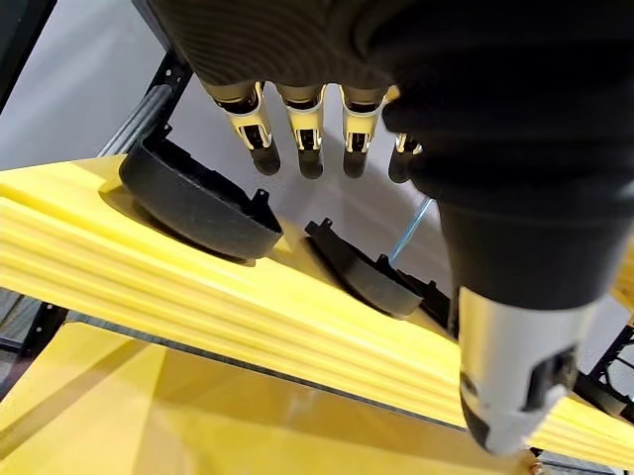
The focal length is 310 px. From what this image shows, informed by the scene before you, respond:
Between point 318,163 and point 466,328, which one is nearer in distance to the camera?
point 466,328

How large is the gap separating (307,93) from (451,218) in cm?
12.0

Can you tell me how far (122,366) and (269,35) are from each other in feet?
1.876

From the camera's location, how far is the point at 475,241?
0.060 meters

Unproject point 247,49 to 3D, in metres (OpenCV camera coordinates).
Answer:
(-0.018, -0.047, 0.072)

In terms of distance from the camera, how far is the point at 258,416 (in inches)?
22.25

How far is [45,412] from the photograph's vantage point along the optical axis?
36.8cm

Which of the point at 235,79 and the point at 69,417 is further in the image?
the point at 69,417

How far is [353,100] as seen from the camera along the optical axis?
14.1cm

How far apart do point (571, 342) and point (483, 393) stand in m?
0.023

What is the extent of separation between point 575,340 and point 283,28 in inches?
3.35

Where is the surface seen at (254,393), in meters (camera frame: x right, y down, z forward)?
(-0.137, 0.271, 0.612)

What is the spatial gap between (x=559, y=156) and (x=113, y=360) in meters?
0.608

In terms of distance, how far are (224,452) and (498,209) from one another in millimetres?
534

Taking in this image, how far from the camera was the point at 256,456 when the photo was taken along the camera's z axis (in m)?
0.485

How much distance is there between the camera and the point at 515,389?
0.069 meters

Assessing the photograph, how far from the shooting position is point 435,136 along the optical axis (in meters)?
0.057

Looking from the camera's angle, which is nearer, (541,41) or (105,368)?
(541,41)

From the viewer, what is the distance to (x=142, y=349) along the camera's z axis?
0.546 metres

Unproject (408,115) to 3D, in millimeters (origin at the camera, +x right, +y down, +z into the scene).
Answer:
(16, -27, 59)

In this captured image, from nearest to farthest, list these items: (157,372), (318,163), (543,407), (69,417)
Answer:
(543,407) → (318,163) → (69,417) → (157,372)

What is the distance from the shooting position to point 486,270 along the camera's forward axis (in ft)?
0.200

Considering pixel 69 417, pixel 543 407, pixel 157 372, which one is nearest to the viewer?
pixel 543 407
